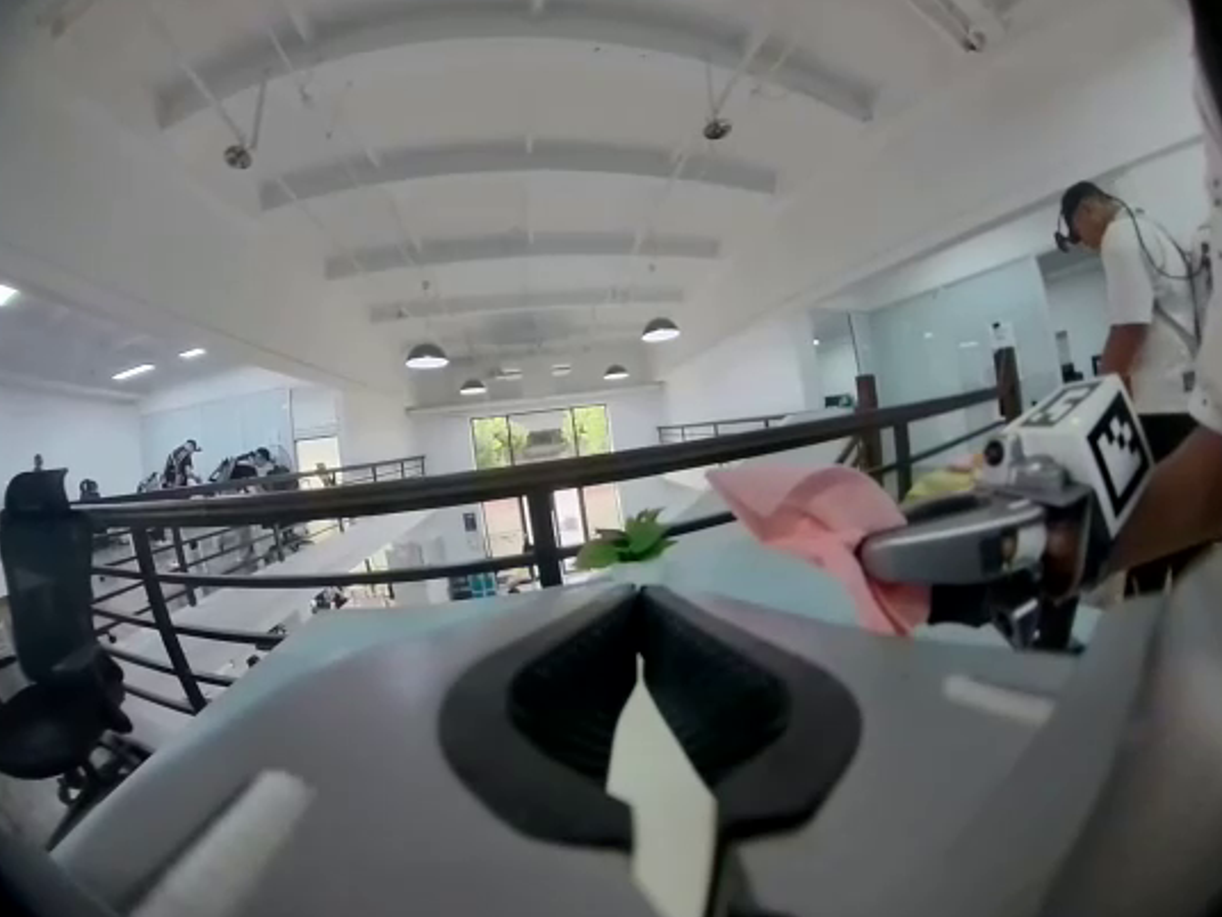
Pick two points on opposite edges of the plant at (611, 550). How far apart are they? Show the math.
Physical size ≈ 17.0 cm
Opposite edges: (577, 565), (667, 527)
Size in pixels = √((667 − 577)² + (565 − 527)²) = 98 px
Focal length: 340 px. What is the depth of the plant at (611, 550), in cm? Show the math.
Depth = focal length × physical size / size in pixels = 340 × 17.0 / 98 = 59.0 cm
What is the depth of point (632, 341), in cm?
696.7
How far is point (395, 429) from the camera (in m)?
5.850
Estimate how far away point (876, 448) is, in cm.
310.9
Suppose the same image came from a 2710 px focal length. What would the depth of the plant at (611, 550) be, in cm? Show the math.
Depth = focal length × physical size / size in pixels = 2710 × 17.0 / 98 = 470.1 cm
